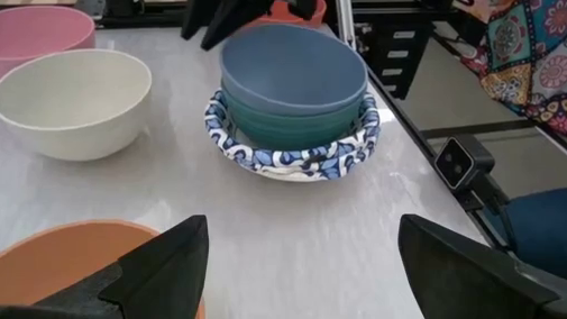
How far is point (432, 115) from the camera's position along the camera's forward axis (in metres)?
2.248

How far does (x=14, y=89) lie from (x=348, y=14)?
520 millimetres

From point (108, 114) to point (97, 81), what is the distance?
0.131ft

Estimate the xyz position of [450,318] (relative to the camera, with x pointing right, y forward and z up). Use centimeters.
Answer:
(3.8, 8.2, -3.6)

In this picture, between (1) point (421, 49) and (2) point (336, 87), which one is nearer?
(2) point (336, 87)

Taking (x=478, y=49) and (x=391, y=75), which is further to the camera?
(x=478, y=49)

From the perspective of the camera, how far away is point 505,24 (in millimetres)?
2653

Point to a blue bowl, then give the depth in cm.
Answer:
[293,71], 41.0 cm

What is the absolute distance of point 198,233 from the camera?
0.302ft

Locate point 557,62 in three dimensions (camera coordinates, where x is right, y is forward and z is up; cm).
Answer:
(169.1, 230.7, 59.9)

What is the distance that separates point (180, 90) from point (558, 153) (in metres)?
2.330

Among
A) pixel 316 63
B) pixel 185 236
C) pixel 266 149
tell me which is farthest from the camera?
pixel 316 63

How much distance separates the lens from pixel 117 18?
617 mm

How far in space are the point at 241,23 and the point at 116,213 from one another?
9.24 inches

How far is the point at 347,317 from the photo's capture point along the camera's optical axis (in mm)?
294

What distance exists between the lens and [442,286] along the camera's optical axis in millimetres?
84

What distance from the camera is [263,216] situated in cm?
36.2

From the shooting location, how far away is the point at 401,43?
79.6 cm
